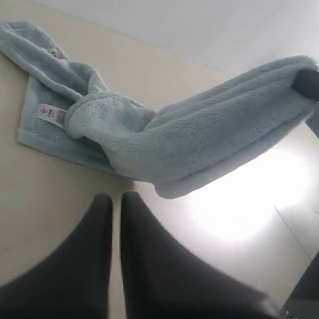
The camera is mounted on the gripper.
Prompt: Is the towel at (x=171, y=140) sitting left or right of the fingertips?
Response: right

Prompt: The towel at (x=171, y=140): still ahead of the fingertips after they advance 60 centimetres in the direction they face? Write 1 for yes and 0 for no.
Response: 0

